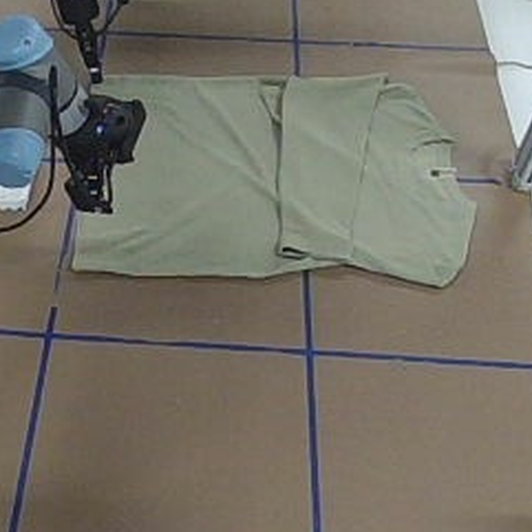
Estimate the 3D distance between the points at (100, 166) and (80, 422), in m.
0.36
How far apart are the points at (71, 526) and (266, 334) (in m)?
0.42
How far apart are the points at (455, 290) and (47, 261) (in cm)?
66.2
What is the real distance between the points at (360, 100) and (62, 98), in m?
0.78
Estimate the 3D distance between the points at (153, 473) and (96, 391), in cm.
15.8
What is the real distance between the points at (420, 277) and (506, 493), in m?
0.38
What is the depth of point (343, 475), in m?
1.12
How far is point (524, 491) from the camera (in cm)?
110.4
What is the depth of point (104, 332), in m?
1.26
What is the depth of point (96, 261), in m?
1.33
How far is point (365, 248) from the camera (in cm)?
133.2
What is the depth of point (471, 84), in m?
1.62
